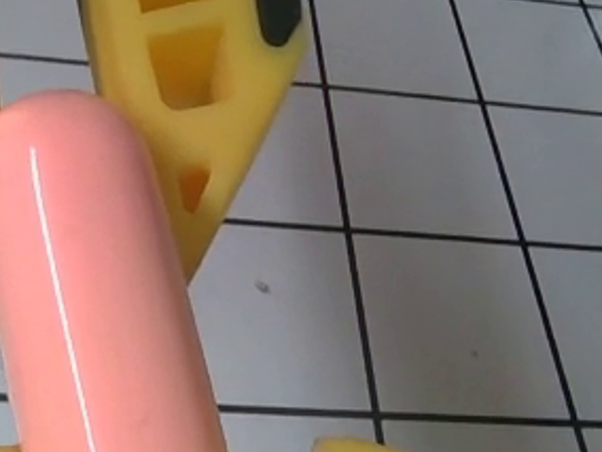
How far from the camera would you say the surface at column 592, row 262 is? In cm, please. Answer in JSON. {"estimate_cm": 49.2}
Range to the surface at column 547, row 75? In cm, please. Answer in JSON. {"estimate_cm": 56.8}
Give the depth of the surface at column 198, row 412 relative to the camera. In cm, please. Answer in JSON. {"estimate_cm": 8.2}
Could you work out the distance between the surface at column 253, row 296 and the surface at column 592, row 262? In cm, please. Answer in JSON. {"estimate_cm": 19.6}
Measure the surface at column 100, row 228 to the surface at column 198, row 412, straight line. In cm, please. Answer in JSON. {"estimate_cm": 2.1}
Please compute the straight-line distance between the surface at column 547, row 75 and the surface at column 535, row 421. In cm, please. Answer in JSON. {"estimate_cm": 24.0}
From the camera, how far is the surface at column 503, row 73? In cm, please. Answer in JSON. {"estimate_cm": 55.8}
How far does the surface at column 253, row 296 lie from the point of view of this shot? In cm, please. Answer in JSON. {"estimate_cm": 41.7}
